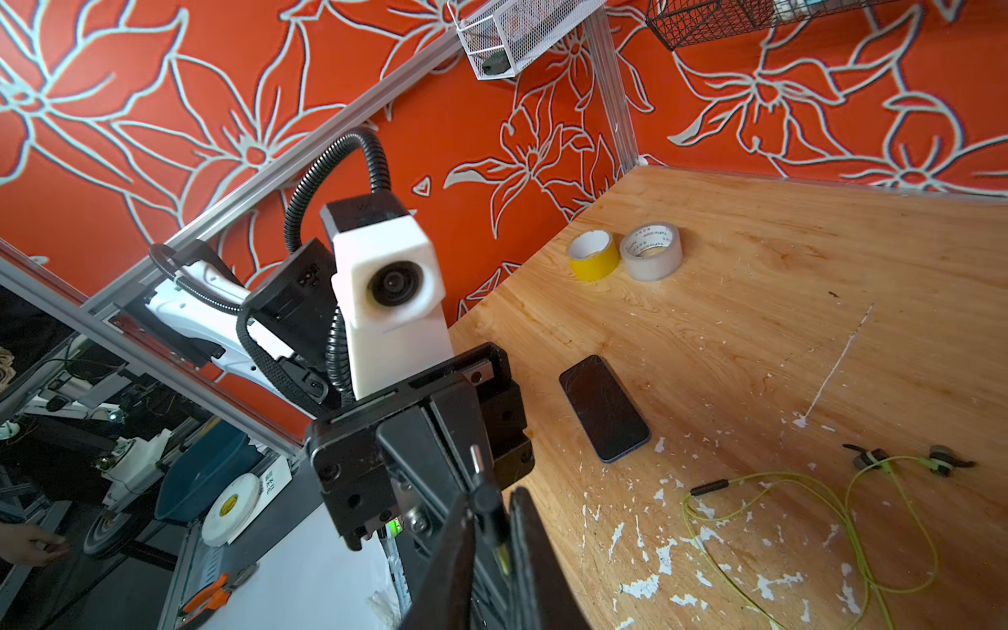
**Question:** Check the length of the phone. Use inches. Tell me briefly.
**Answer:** close to 5.8 inches

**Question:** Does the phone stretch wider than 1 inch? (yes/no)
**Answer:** Yes

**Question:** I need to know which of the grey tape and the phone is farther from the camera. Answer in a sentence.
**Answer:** The grey tape is more distant.

